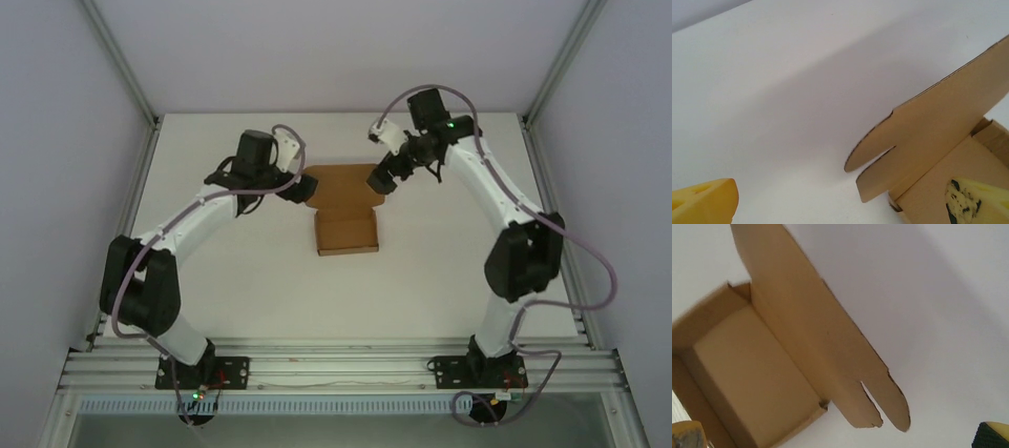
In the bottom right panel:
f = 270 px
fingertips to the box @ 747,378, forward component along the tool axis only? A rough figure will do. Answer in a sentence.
The forward distance from the fingertips along the approach axis to the box @ 747,378 is 17 cm.
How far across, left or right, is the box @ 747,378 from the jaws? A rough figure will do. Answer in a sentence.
The left-right offset of the box @ 747,378 with respect to the end effector is 10 cm left.
